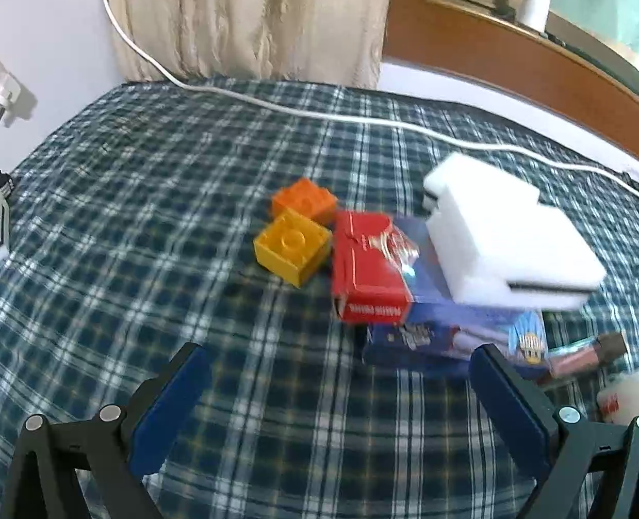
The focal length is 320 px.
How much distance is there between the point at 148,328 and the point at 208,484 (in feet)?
0.288

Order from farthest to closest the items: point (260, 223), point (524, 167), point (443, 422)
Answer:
point (524, 167) > point (260, 223) > point (443, 422)

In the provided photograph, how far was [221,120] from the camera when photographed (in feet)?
1.039

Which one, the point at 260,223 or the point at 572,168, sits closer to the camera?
the point at 260,223

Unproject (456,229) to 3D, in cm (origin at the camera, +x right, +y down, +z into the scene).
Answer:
(5.6, -1.2, 12.1)

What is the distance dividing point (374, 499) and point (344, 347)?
0.078m

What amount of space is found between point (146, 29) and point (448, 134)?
0.465 meters

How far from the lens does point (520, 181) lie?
0.697ft

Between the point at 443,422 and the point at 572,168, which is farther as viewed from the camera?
the point at 572,168

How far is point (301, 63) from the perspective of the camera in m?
0.388

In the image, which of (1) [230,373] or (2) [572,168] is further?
(2) [572,168]

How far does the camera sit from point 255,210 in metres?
0.218

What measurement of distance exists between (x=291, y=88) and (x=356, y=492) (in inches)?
16.63

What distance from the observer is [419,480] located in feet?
0.368

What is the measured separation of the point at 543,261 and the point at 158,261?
20.8cm

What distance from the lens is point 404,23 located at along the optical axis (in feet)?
1.135

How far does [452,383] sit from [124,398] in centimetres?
16.7

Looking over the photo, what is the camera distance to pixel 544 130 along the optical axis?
0.413 meters

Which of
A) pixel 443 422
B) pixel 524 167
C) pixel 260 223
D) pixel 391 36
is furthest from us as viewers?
pixel 391 36

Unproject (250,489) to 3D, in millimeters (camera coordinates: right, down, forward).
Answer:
(-31, 98, 107)

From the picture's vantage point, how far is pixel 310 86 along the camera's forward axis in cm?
38.2

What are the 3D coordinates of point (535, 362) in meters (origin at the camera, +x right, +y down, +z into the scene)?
(0.108, 0.053, 0.126)

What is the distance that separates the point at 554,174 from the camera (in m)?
0.322
